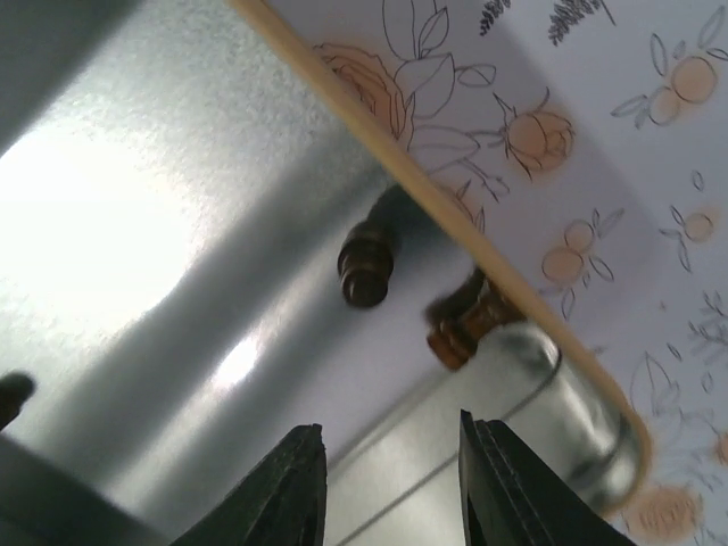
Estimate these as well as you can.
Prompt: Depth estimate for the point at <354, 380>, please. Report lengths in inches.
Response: 6.2 inches

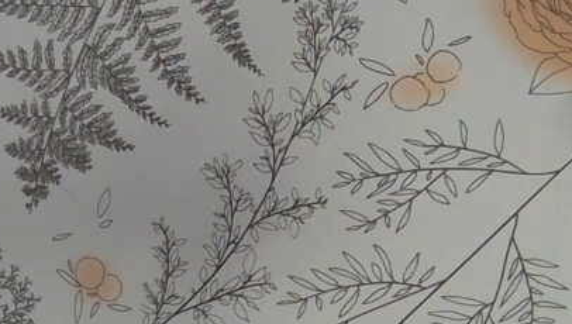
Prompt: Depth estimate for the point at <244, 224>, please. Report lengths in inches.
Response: 6.7 inches

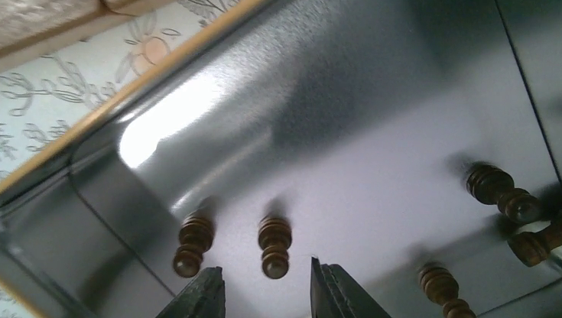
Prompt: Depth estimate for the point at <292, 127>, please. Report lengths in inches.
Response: 5.4 inches

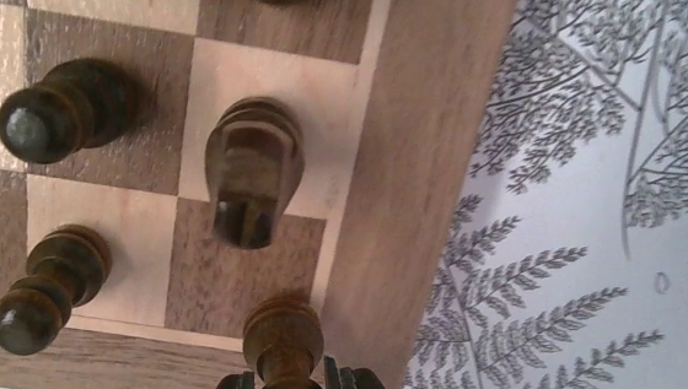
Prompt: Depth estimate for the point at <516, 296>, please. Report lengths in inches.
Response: 5.8 inches

